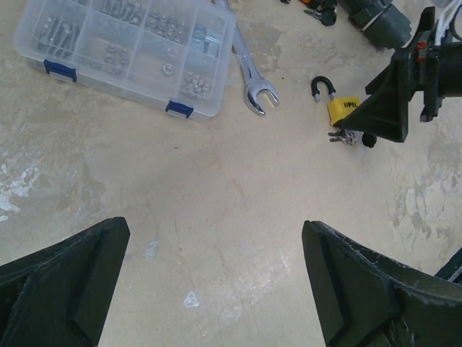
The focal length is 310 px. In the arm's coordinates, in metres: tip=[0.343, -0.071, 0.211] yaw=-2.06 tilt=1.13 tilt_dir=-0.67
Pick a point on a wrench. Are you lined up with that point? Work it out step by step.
Wrench: at (258, 86)
Going straight down, the gripper lands at: (154, 243)
Error right in the picture ≈ 0.120 m
Error up in the picture ≈ 0.204 m
Picture right, in the arm's axes = (cos(yaw), sin(yaw)) = (cos(-2.06), sin(-2.06)) = (-0.470, -0.883)
Picture up, in the arm's axes = (-sin(yaw), cos(yaw)) = (0.883, -0.470)
Move = error right × picture right + error up × picture up = 0.120 × (-0.470, -0.883) + 0.204 × (0.883, -0.470) = (0.124, -0.202) m
New position = tip + move = (0.343, -0.071) + (0.124, -0.202) = (0.467, -0.273) m
Length of the move = √(0.124² + (-0.202)²) = 0.237 m
Lined up (within 0.02 m)? 0.237 ≥ 0.02, so no
